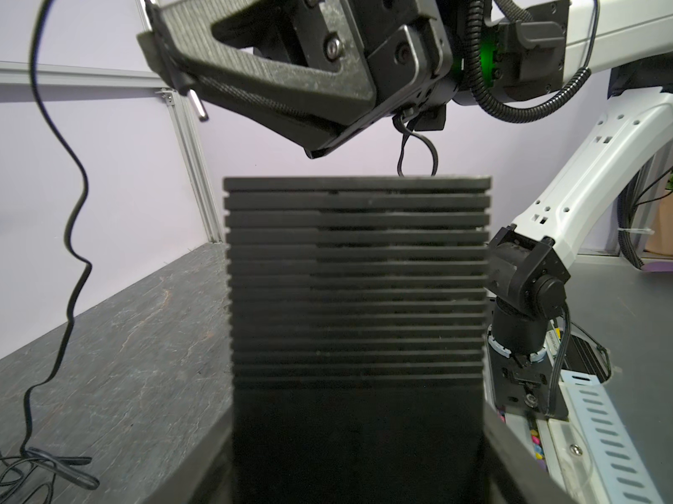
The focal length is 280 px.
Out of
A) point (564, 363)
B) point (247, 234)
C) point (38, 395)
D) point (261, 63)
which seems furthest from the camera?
point (38, 395)

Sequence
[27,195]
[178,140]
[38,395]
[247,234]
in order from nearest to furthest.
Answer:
[247,234], [38,395], [27,195], [178,140]

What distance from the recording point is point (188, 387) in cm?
38.6

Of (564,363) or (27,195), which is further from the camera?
(27,195)

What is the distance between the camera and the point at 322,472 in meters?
0.071

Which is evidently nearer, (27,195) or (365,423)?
(365,423)

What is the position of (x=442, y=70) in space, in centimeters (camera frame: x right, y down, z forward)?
(4.7, -7.5, 12.2)

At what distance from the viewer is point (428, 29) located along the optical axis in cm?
11.6

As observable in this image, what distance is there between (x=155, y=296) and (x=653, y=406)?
779 mm

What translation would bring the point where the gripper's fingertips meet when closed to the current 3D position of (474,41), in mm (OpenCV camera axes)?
(88, -182, 90)

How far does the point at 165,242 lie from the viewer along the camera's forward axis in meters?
0.770

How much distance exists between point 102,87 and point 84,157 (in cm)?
14.5

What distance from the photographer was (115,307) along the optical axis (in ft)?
1.925

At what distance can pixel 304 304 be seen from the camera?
0.223 feet

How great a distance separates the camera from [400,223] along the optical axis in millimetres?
65

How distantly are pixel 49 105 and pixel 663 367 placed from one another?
1.016 meters

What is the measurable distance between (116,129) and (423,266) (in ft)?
2.669

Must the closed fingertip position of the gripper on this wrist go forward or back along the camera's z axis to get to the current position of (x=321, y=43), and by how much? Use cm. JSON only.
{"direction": "forward", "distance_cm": 2.7}

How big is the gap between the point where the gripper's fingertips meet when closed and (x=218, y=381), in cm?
35.2

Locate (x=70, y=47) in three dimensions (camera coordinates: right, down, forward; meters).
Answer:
(-0.497, -0.359, 0.560)

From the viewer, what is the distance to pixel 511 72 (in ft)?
0.629

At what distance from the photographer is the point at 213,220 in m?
0.881

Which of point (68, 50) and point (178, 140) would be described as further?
point (178, 140)

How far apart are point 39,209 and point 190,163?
33.5cm

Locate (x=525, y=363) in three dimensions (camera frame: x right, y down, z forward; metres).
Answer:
(0.230, 0.127, 0.332)

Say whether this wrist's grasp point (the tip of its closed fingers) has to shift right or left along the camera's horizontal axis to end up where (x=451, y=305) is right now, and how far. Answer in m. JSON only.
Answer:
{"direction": "right", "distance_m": 0.022}
